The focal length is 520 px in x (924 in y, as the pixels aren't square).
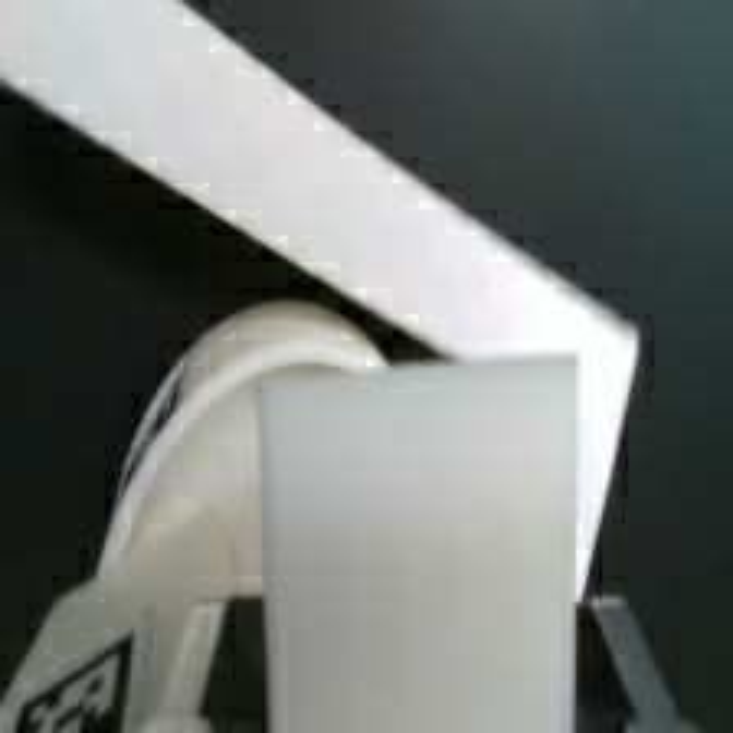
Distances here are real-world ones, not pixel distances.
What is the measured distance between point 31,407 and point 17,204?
2.9 centimetres

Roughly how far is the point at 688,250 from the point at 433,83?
10.6 centimetres

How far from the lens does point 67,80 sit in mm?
99

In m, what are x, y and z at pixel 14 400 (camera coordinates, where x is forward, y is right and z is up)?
(0.133, -0.092, -0.006)

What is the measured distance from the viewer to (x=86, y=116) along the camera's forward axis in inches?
3.97

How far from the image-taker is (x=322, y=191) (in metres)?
0.116

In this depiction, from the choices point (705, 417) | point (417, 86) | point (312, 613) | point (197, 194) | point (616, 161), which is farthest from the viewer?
point (705, 417)

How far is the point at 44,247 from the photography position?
129 mm

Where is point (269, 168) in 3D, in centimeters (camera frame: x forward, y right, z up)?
(11.2, -2.2, 2.3)

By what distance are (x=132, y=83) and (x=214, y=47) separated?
0.053 feet

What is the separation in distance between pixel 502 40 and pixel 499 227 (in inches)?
1.23

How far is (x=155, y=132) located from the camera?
0.104 metres

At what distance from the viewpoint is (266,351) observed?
4.06 inches

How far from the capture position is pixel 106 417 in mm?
140

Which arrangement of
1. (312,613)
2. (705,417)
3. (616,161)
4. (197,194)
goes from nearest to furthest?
1. (312,613)
2. (197,194)
3. (616,161)
4. (705,417)

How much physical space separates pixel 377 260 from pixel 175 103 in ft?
0.156

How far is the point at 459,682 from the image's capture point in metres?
0.068

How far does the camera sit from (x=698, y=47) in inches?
6.88

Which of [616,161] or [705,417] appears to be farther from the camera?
[705,417]

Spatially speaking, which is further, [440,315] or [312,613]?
[440,315]

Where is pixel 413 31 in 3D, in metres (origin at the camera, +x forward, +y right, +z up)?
(0.147, 0.012, 0.052)

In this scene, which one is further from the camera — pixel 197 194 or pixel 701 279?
pixel 701 279

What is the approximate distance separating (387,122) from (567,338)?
0.061m
